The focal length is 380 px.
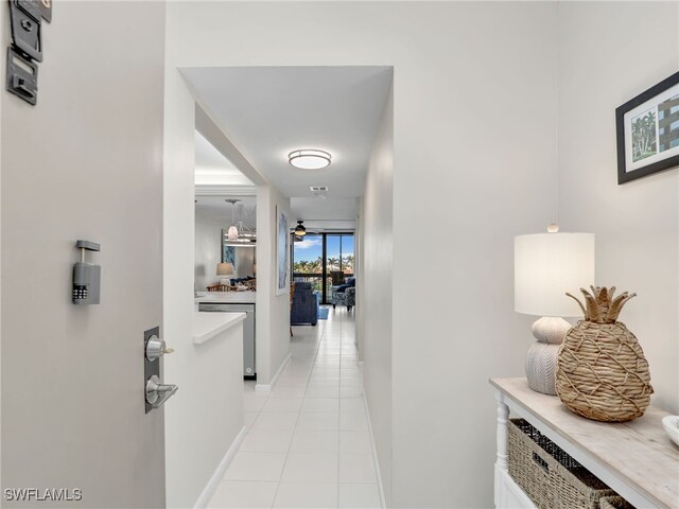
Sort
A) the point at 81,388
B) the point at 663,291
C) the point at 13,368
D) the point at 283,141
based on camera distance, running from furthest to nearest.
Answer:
the point at 283,141, the point at 663,291, the point at 81,388, the point at 13,368

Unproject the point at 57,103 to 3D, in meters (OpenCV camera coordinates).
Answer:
(-0.52, -0.28, 0.70)

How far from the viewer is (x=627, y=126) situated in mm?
1299

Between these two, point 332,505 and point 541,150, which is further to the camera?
point 332,505

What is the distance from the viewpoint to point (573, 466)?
4.14 feet

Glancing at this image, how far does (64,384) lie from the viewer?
2.36ft

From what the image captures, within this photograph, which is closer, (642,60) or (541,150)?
(642,60)

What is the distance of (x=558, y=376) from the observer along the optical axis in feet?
3.78

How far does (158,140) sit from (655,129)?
1522mm

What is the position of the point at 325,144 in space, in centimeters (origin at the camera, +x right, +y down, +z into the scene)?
(-11, -87, 299)

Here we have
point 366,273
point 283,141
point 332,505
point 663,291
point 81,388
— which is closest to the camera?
point 81,388

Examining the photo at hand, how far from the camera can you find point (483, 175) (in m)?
1.78

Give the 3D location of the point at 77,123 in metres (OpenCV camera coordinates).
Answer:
(-0.52, -0.26, 0.75)

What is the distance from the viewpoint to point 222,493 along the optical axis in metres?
2.21

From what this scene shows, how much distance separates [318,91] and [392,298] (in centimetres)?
118

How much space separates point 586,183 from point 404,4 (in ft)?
3.82

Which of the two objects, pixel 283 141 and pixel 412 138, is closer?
pixel 412 138

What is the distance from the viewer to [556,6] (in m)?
1.77

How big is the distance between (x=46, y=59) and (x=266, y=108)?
1.69 meters

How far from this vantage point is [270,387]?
4.08 metres

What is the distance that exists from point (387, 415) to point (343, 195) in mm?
3639

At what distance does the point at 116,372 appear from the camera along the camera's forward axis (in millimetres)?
882

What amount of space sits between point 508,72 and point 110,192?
176 cm
